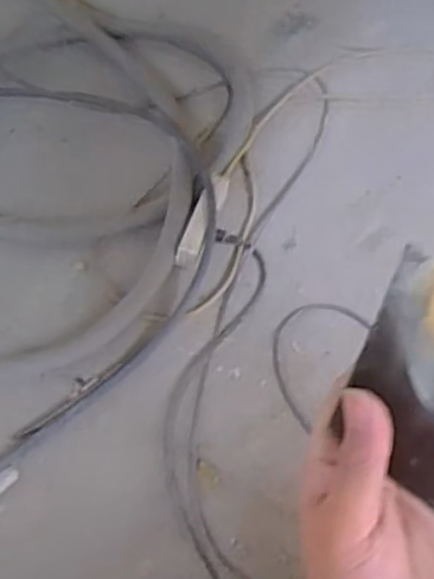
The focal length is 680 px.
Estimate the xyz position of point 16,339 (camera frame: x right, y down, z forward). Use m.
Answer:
(-0.290, 0.080, 1.053)

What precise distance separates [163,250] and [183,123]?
0.267 m

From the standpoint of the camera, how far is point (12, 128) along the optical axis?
1267 mm

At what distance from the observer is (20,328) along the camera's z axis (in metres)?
1.062

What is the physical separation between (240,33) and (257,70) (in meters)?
0.112

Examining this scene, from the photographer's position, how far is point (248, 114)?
120.6 cm

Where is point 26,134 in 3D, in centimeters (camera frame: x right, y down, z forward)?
(-31.7, -25.9, 125.1)

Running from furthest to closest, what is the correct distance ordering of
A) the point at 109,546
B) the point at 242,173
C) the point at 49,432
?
the point at 242,173
the point at 49,432
the point at 109,546

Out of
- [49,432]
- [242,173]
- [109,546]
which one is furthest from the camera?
[242,173]

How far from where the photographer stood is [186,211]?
3.497ft

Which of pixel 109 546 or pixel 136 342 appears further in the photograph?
pixel 136 342

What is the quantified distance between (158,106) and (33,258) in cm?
34.6

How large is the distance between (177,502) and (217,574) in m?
0.107

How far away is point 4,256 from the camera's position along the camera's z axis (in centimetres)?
110.8

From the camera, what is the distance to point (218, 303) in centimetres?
101.6

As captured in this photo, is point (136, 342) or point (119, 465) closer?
point (119, 465)

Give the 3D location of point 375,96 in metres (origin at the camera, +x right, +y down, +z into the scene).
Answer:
(0.281, -0.334, 1.187)

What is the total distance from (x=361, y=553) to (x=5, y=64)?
4.283ft

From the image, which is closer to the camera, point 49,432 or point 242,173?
point 49,432

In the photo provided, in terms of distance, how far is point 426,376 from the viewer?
247 mm

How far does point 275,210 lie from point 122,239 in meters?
0.247

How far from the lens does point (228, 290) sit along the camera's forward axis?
1.023m

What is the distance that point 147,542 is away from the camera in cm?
85.4
